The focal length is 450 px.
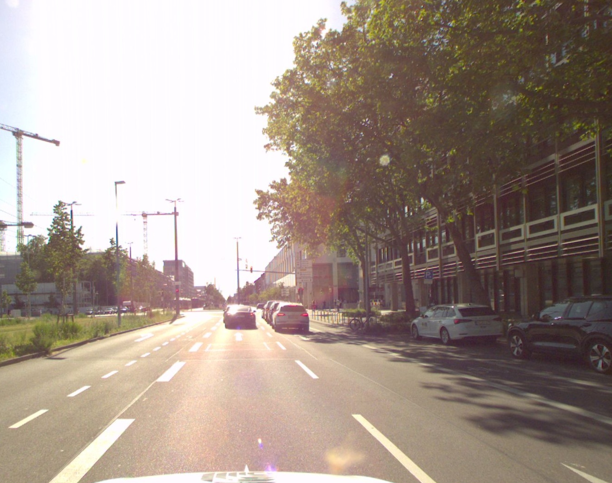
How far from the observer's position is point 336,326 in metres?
29.6

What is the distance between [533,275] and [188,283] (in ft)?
123

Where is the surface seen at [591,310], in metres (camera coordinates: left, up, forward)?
(-7.11, -1.85, 12.71)

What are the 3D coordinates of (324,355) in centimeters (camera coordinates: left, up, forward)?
(-46, -334, 1319)

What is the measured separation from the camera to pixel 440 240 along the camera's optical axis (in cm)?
3671

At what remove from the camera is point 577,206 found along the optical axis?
2570 centimetres

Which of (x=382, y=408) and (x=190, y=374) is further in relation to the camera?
(x=190, y=374)

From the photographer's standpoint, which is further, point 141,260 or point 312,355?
point 141,260

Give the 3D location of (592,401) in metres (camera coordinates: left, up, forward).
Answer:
(-4.15, -2.40, 7.18)

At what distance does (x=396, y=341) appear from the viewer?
18841mm

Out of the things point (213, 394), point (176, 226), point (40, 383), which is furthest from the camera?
point (176, 226)

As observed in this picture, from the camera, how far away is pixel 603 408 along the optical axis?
6751 millimetres

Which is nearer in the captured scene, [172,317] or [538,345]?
[538,345]

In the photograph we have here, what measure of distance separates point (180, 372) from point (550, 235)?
23.6 meters

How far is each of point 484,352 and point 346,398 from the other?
27.9 ft

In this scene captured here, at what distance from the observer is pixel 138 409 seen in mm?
5903

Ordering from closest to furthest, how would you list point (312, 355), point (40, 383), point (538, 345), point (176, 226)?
point (40, 383)
point (538, 345)
point (312, 355)
point (176, 226)

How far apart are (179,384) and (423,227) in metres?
29.2

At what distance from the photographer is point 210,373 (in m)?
9.24

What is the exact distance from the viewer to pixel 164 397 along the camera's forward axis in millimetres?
6814

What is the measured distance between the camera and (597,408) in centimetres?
679

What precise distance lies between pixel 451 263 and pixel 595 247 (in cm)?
1299

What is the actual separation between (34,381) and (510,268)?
1265 inches
